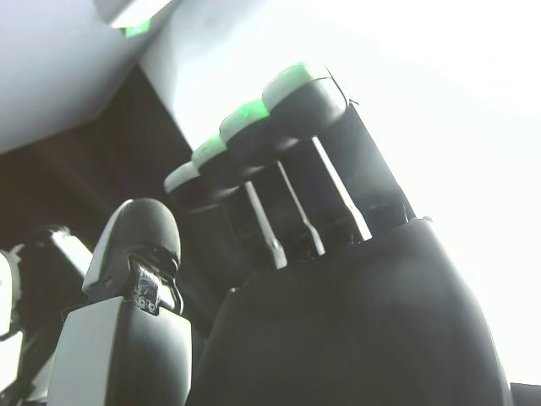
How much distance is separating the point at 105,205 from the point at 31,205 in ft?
0.41

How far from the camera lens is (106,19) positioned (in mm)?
354

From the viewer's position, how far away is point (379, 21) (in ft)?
1.22

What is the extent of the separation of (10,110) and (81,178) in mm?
210

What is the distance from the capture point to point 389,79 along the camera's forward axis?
39.0cm

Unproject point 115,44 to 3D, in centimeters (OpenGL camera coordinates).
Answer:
(-26.6, 26.3, -42.0)

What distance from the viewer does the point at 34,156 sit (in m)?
0.56

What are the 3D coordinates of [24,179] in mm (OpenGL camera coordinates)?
(-524, 72, -540)

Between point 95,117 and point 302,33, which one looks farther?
point 95,117

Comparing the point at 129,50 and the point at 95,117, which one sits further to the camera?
the point at 95,117

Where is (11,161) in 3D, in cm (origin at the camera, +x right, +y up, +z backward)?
(-54.6, 10.8, -53.3)

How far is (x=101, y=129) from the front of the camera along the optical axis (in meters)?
0.64

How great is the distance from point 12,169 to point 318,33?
2.045ft

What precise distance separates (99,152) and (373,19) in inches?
24.08

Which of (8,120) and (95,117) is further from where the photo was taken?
(95,117)

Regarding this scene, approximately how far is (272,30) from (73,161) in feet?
1.65

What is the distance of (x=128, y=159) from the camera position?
65.8cm

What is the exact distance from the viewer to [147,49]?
0.48 metres

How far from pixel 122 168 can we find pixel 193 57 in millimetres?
334

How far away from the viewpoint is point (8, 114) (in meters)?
0.41

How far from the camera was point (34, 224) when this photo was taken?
0.54 m
